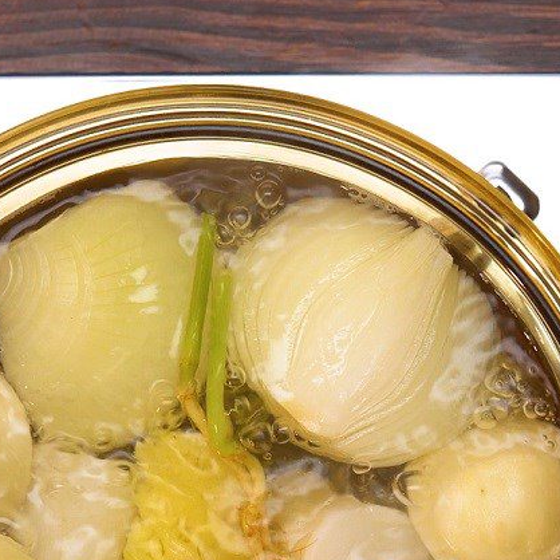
The white stove top at 429,107 is at a depth of 500 millimetres.
Measured in 3D, the distance from the white onion at 361,331 to the spot at 373,370 is 11 millimetres.
Out of the spot at 66,24 and the spot at 353,424, closest to the camera is the spot at 353,424.
The 3D distance between the white stove top at 429,107 and the spot at 66,24 comes to 123 millimetres.
In camera coordinates, the white onion at 361,331 has a depth of 430 millimetres.
The estimated distance from the spot at 138,30 to the spot at 353,424 is 173 millimetres.
Of the pair the spot at 138,30 and the spot at 373,370, the one farther out is the spot at 138,30.
